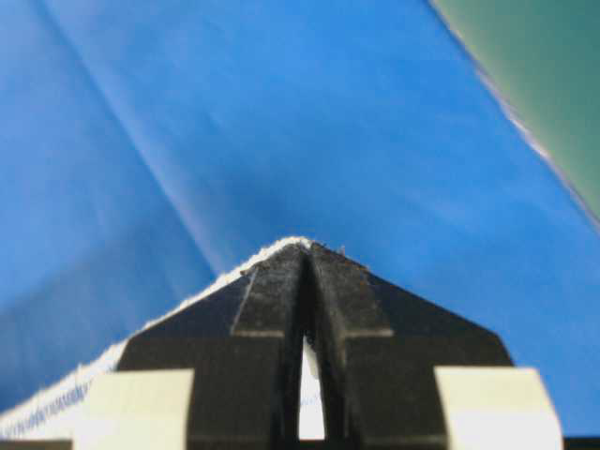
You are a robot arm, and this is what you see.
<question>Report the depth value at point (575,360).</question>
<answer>27.2 cm</answer>
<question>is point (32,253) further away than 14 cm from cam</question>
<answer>yes</answer>
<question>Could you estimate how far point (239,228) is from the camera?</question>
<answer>28.7 cm</answer>
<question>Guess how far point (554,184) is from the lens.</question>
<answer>29.3 cm</answer>
